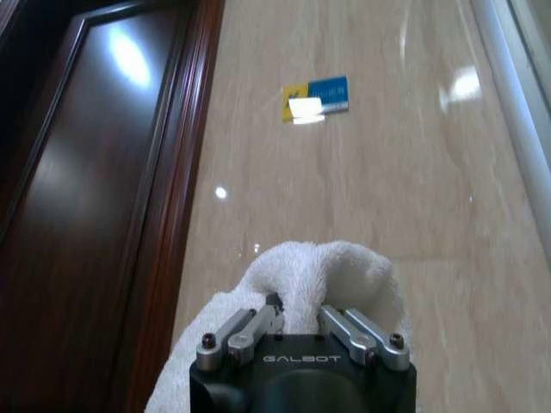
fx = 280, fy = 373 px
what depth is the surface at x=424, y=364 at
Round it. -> ~0.38 metres
